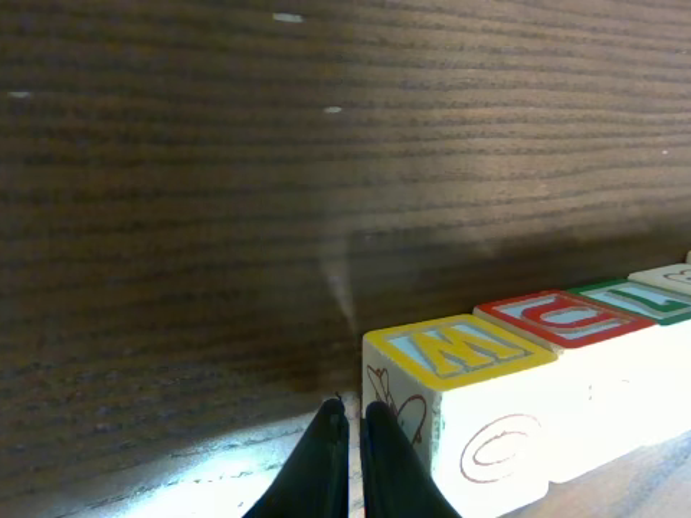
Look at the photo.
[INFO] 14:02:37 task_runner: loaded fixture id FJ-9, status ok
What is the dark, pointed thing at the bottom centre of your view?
It is most likely the tips of your own gripper's fingers.
Is pixel [118, 284] less than 0.17 metres out from the lens? Reply YES or NO.
YES
What distance separates the red-topped block at [562, 312] from the camera (m)? Roughly is fine. Tell me briefly.
Somewhere near 0.11 metres.
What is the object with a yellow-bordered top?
A toy letter block
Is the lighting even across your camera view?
No, there is a bright glare near the bottom while much of the wooden surface is dark.
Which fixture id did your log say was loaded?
The log says fixture id FJ-9 was loaded.
